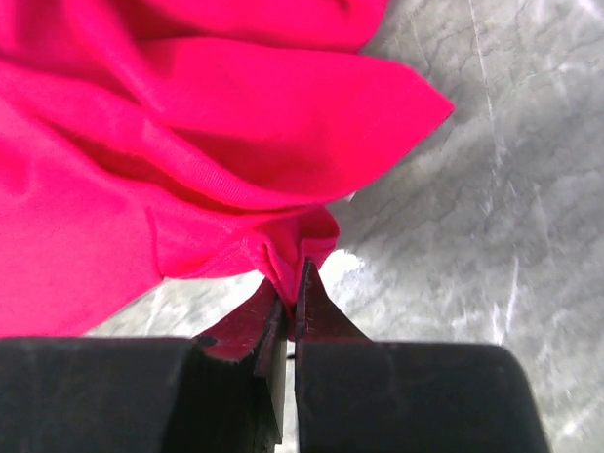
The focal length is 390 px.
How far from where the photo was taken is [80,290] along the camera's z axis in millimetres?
200

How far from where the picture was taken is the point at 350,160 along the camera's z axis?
0.14m

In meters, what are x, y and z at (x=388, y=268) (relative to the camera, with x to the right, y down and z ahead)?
(0.037, 0.018, 0.161)

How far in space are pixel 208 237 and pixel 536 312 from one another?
134mm

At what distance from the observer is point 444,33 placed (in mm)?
126

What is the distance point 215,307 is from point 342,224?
8.3cm

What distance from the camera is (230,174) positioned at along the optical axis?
13.3cm

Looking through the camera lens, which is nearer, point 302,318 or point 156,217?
point 302,318

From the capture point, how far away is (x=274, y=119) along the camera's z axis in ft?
0.43

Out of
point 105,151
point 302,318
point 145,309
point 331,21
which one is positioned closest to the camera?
point 302,318

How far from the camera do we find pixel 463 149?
136 mm

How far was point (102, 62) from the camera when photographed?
5.21 inches

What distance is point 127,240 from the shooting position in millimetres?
175

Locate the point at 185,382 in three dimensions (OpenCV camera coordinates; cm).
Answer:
(-1.0, 1.3, 3.3)

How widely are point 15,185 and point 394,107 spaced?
16.5 centimetres

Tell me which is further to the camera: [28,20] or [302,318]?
[28,20]

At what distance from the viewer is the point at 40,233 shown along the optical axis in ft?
0.60

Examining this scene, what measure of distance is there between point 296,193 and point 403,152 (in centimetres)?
4.0

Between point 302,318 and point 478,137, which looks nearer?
point 302,318

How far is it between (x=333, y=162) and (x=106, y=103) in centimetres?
8.3

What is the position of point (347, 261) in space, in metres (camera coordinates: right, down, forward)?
(0.020, 0.015, 0.166)

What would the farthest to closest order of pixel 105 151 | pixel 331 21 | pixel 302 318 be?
pixel 105 151 > pixel 331 21 > pixel 302 318

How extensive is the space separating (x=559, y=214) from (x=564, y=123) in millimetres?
32
